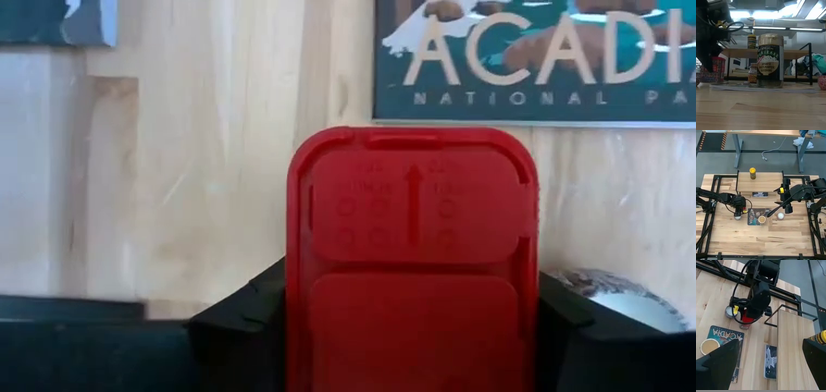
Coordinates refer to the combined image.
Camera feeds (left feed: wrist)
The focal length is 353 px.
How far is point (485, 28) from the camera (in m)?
0.139
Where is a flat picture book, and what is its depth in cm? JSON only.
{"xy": [534, 54], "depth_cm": 13.7}
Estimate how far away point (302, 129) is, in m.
0.150
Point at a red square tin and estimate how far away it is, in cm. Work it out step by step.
Pixel: (413, 256)
Endpoints: (286, 259), (537, 259)
Size in pixels = 537 − 286 = 251 px
Real size ≈ 5.0 cm
Distance from the camera = focal length × real size / size in pixels = 353 × 5.0 / 251 = 7.0 cm
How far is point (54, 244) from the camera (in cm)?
15.9
